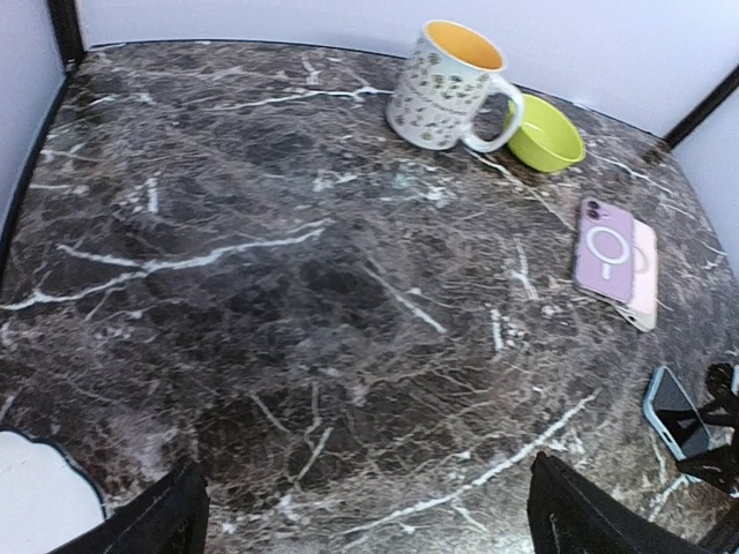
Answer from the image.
<question>L/R offset to the phone case at (640, 311) from the tips (centimetres)? Roughly is fine. Write numbers in words.</question>
<answer>Thirty centimetres right.</answer>
<question>Going 10 centimetres along the direction the fingers point: short of the phone case at (640, 311) still? Reply YES or NO.</question>
<answer>YES.</answer>
